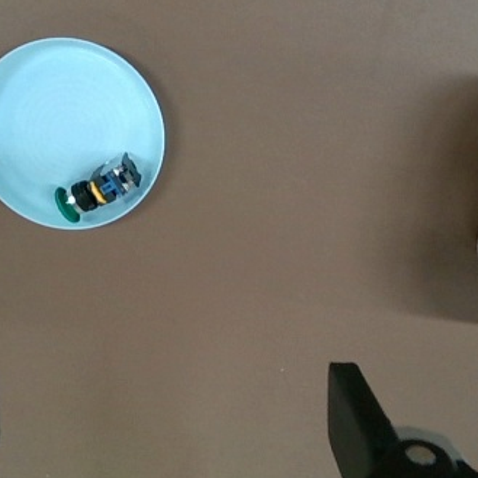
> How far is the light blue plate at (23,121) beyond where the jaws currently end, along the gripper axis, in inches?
15.2
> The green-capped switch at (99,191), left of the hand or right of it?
left
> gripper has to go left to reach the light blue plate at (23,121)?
yes
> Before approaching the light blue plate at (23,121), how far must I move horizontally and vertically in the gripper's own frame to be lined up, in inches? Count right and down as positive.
-6.4, -2.7
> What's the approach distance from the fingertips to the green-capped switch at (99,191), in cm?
36.1
